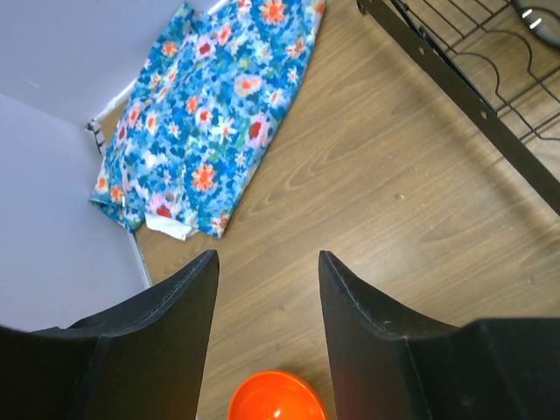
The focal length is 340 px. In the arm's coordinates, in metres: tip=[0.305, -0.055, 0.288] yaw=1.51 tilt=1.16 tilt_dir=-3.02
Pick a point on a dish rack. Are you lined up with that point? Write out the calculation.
Dish rack: pixel (475, 45)
Going straight down, the gripper lands at: (367, 283)
Gap right in the image ~ 0.142 m
Gap up in the image ~ 0.259 m
Image right, in the arm's axes = (cos(yaw), sin(yaw)) = (cos(1.51), sin(1.51)) = (0.061, 0.998)
Image up, in the arm's axes = (-sin(yaw), cos(yaw)) = (-0.998, 0.061)
Move = gap right * image right + gap up * image up = 0.142 * (0.061, 0.998) + 0.259 * (-0.998, 0.061) = (-0.250, 0.158) m
Target = tip + move = (0.305, -0.055) + (-0.250, 0.158) = (0.055, 0.103) m
Length of the move = sqrt((-0.250)**2 + 0.158**2) = 0.296 m
Lined up (within 0.02 m)? 0.296 >= 0.02, so no
